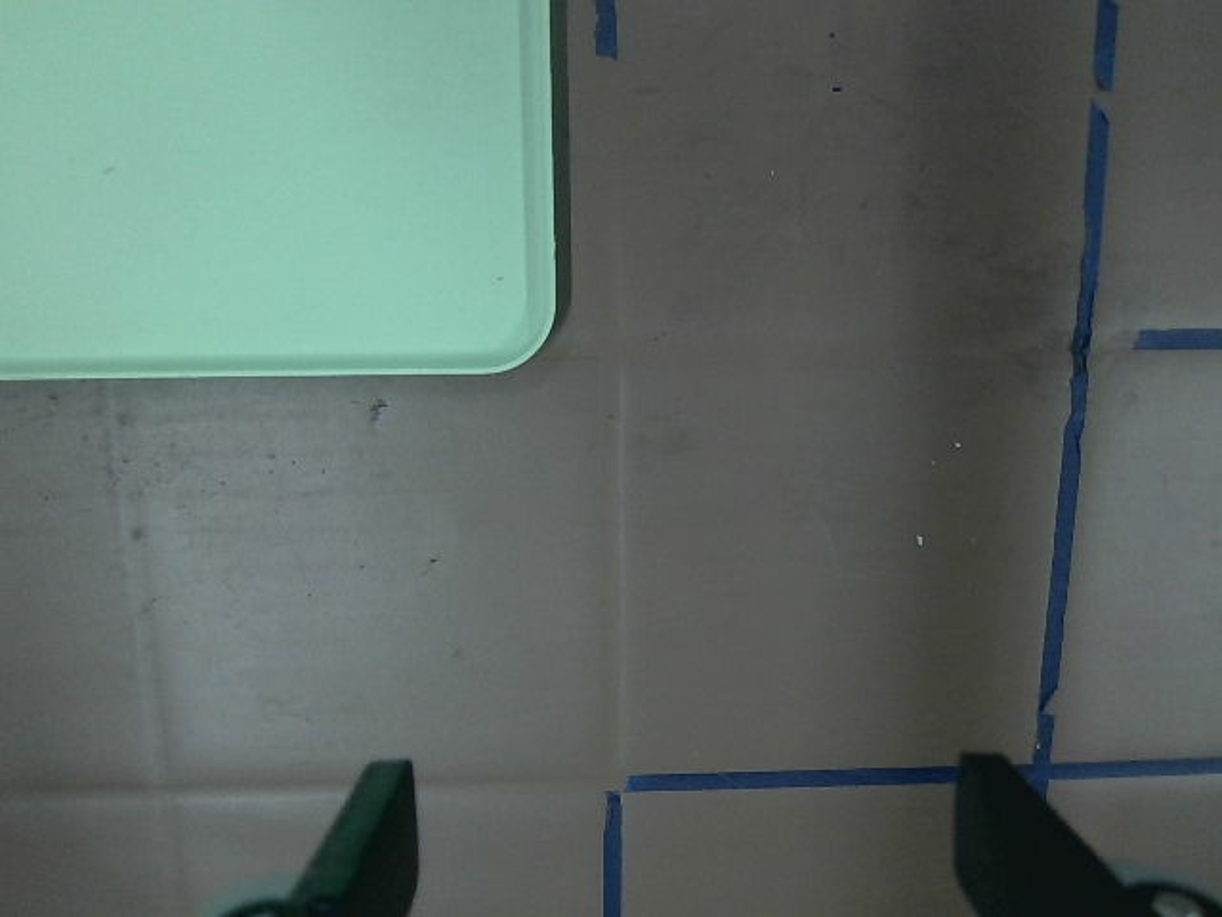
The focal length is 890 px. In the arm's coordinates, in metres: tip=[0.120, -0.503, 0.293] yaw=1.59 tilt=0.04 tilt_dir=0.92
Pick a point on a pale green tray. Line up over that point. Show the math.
Pale green tray: pixel (252, 186)
Spot straight below the gripper: (623, 501)
Gap right in the picture ≈ -0.169 m
Gap up in the picture ≈ 0.155 m
Picture right, in the arm's axes = (cos(yaw), sin(yaw)) = (cos(1.59), sin(1.59)) = (-0.019, 1.000)
Picture up, in the arm's axes = (-sin(yaw), cos(yaw)) = (-1.000, -0.019)
Move = gap right · picture right + gap up · picture up = -0.169 · (-0.019, 1.000) + 0.155 · (-1.000, -0.019) = (-0.152, -0.172) m
Goal = tip + move = (0.120, -0.503) + (-0.152, -0.172) = (-0.032, -0.675) m
Distance to move = √((-0.152)² + (-0.172)²) = 0.230 m
Already lined up (within 0.02 m)? 0.230 ≥ 0.02, so no
